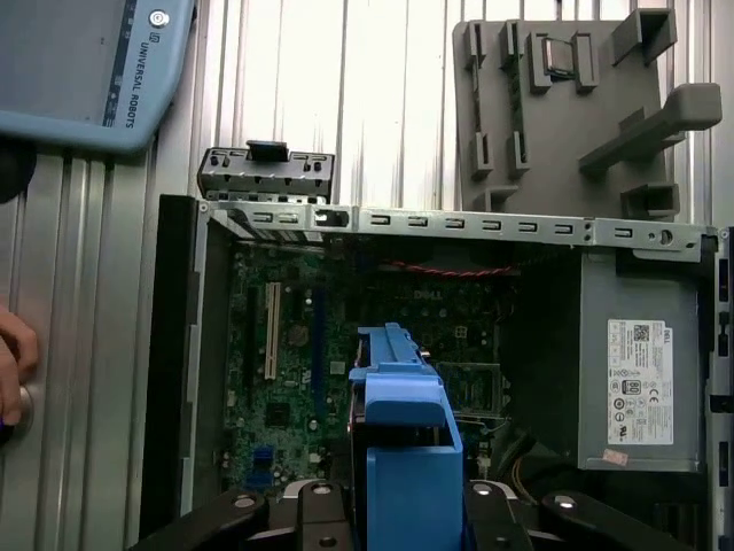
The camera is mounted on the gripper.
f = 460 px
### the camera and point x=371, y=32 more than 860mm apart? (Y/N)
N

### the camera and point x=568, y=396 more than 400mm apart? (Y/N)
N

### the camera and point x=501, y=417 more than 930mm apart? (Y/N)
N

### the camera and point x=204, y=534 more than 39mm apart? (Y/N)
Y

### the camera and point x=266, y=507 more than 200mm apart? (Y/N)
N

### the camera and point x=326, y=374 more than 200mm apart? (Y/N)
Y

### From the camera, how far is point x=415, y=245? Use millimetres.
281mm

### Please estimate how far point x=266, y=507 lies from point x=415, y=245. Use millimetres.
200mm

